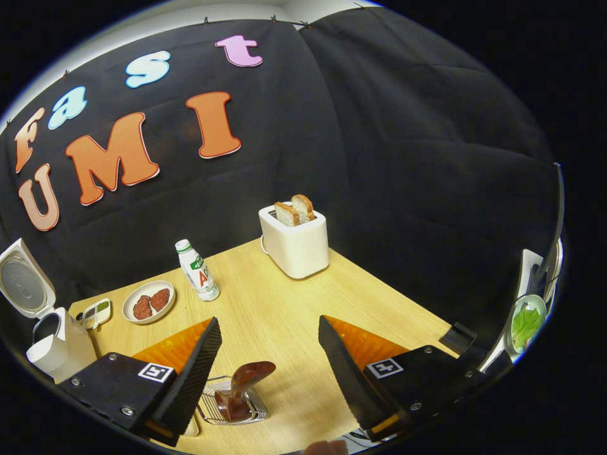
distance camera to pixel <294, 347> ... 0.306 m.
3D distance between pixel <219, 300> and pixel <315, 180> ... 0.676 m.
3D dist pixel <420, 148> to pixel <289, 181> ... 0.552 m.
